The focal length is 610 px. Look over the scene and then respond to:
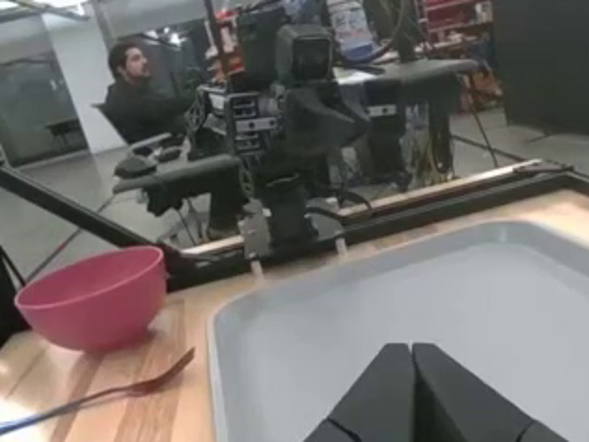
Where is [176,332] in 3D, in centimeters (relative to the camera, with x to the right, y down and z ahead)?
(-11.9, 11.5, 62.7)

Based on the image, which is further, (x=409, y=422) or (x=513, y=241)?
(x=513, y=241)

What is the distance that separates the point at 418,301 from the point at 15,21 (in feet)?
14.856

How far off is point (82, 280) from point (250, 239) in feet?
0.656

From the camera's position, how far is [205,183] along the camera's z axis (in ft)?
4.316

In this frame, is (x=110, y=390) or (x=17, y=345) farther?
(x=17, y=345)

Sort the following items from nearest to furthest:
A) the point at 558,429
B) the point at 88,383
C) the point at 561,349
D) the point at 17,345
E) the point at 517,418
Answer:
the point at 517,418, the point at 558,429, the point at 561,349, the point at 88,383, the point at 17,345

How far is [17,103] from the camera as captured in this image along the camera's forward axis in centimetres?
452.6

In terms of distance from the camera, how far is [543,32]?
4.140 metres

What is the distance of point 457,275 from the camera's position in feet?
1.922

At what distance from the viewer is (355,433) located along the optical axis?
0.069 meters

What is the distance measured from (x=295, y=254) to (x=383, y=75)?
0.761 m

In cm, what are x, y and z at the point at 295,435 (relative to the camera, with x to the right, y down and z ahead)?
(0.1, 14.6, 40.7)

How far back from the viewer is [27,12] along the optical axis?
171.88 inches

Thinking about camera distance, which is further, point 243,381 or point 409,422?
point 243,381

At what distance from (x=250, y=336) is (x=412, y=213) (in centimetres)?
30.9

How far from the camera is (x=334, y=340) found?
52.2 centimetres

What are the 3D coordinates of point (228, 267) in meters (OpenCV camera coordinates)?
(-0.080, 0.059, 0.759)

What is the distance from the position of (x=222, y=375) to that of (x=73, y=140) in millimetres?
4535

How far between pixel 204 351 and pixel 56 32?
437.3cm

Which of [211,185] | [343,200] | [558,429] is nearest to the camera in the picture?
[558,429]

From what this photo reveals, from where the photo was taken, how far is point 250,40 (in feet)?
2.061

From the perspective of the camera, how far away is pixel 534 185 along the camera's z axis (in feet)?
2.519
